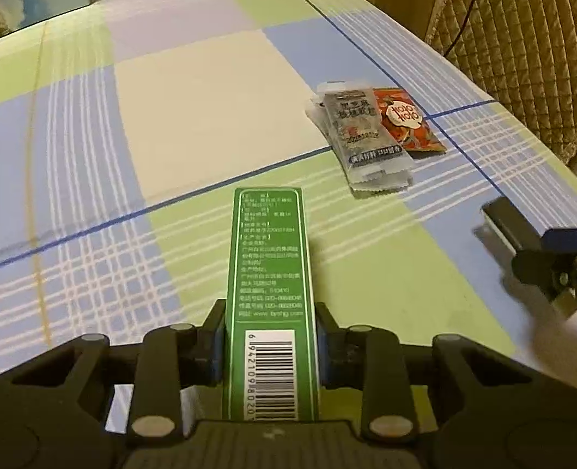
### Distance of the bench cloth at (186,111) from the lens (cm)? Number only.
28.3

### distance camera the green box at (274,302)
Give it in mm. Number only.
136

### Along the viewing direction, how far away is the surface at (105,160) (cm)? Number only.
25.2

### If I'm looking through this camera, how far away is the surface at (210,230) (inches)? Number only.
9.0

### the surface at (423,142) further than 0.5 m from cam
No

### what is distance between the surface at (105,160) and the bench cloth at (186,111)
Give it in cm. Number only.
7.1

